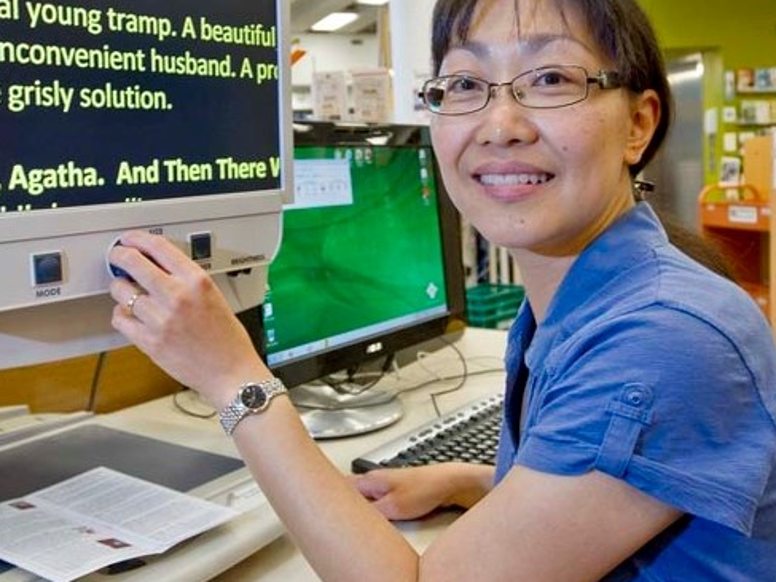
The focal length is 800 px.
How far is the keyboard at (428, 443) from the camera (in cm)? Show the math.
Edges: (352, 472), (502, 416)
Physical size: about 21.2 cm
Apparent size = sqrt((502 - 352)^2 + (472 - 416)^2) = 160 px
Distance from the camera = focal length * physical size / apparent size = 800 * 21.2 / 160 = 106.0 cm
